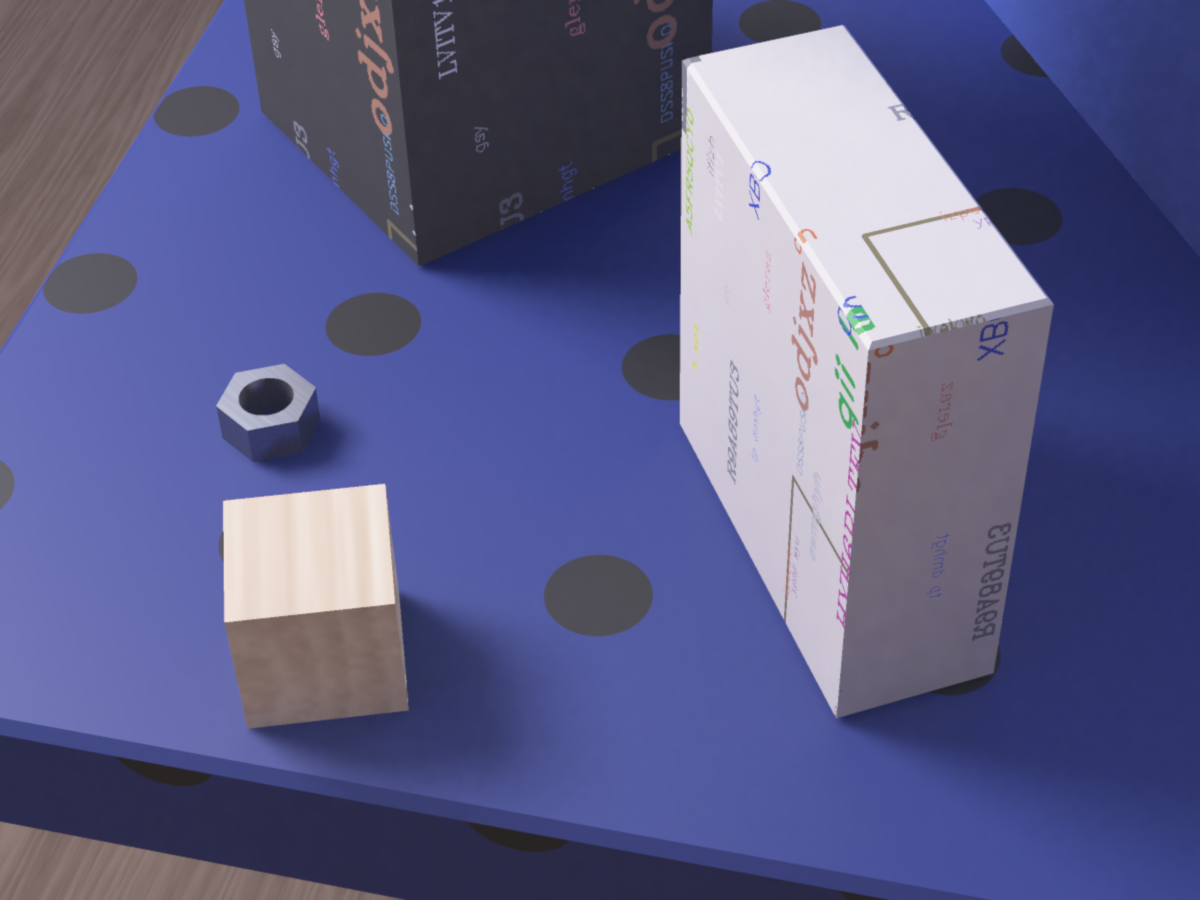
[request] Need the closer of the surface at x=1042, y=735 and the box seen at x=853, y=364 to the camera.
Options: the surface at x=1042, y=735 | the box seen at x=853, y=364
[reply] the box seen at x=853, y=364
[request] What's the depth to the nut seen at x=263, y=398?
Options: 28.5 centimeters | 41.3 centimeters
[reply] 41.3 centimeters
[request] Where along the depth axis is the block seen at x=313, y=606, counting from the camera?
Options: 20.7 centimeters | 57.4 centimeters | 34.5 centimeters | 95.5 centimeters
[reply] 34.5 centimeters
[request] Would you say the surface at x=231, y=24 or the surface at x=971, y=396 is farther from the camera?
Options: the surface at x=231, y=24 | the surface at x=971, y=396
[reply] the surface at x=231, y=24
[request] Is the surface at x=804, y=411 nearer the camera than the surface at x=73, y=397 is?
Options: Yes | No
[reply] Yes
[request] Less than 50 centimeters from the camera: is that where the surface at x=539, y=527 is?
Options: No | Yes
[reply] Yes
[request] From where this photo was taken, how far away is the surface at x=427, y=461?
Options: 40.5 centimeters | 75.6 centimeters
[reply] 40.5 centimeters
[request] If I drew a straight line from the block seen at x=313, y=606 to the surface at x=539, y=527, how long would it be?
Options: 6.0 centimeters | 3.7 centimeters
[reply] 6.0 centimeters
